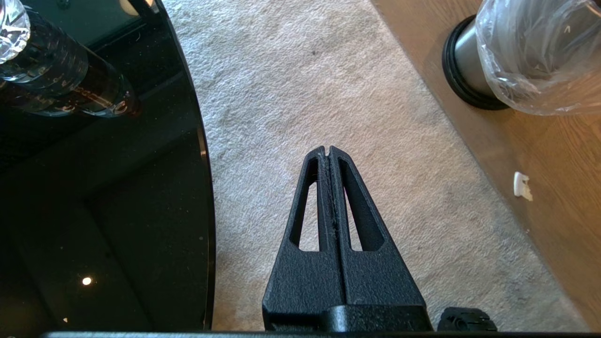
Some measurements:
**Question:** Give me the range from the camera to the spot at pixel <500, 164>.
**Answer:** Looks like 68.5 cm.

**Question:** Who is nearer to the camera, the spot at pixel <545, 18> or the spot at pixel <401, 141>?
**Answer:** The spot at pixel <545, 18>, it seems.

**Question:** So how far away from us is the spot at pixel <576, 129> in this picture?
**Answer:** Estimated at 69.8 cm.

**Question:** how far away is the spot at pixel <394, 186> from the camera in this shot
**Answer:** It's about 67.0 cm away.

**Question:** What's the camera depth reading for the spot at pixel <281, 176>?
**Answer:** 66.5 cm or so.

**Question:** Give me the depth of the spot at pixel <368, 94>.
**Answer:** About 69.0 cm.

**Question:** How far is the spot at pixel <368, 94> from the spot at pixel <545, 18>?
**Answer:** ~32.8 cm

